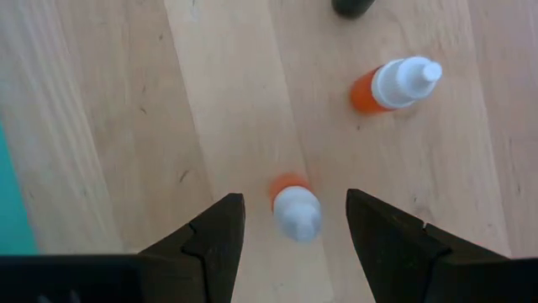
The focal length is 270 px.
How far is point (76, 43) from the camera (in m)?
0.124
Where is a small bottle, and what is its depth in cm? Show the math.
Position in the image: (400, 82)
Edges: (386, 64), (406, 106)
Size in pixels = √((406 - 386)² + (106 - 64)²) = 47 px
Real size ≈ 1.6 cm
Depth = focal length · real size / size in pixels = 270 · 1.6 / 47 = 9.2 cm
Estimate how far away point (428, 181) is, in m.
0.130
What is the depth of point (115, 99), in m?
0.125
